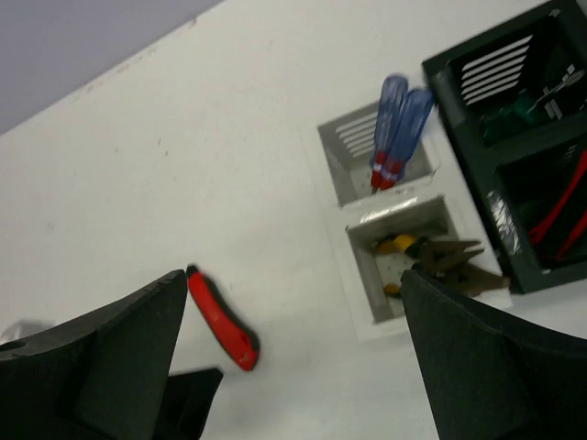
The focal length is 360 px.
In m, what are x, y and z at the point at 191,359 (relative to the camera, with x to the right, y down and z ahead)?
(-0.137, 0.177, 0.461)

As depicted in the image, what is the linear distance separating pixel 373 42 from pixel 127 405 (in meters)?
0.456

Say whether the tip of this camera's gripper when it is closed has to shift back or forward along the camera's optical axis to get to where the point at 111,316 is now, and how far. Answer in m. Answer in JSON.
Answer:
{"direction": "back", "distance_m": 0.054}

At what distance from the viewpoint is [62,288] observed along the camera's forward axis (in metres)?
0.576

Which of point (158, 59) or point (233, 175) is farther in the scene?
point (158, 59)

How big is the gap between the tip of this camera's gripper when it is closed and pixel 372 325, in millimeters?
130

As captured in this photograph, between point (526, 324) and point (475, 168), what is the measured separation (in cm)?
18.5

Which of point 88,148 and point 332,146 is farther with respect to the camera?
point 88,148

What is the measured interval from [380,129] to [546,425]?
9.78 inches

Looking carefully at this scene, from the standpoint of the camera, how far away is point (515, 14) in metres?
0.380

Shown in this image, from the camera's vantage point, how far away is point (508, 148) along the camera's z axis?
0.798 feet

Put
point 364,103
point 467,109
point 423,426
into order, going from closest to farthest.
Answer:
point 467,109, point 364,103, point 423,426

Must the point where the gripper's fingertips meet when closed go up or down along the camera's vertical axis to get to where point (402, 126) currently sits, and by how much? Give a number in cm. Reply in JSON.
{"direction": "up", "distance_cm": 9.2}

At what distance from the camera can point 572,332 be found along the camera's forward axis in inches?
12.48

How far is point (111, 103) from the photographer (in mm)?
607

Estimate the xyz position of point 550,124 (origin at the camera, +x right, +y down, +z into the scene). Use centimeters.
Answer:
(16.6, -6.5, 23.4)

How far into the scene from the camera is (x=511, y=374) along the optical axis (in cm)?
7.4

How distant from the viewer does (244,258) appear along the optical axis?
0.456 m

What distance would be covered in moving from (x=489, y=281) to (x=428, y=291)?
12.3cm

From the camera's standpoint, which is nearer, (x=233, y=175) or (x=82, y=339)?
(x=82, y=339)

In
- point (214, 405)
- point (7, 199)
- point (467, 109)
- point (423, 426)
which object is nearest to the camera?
point (467, 109)

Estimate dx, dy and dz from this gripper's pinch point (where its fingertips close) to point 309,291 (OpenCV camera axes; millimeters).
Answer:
(15, 57, 267)

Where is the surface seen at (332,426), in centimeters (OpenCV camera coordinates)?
(3.7, 21.7, 38.1)

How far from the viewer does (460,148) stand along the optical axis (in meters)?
0.254

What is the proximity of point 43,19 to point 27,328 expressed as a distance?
48.3cm

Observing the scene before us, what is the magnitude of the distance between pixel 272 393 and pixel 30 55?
631mm

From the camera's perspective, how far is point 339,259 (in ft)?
0.898
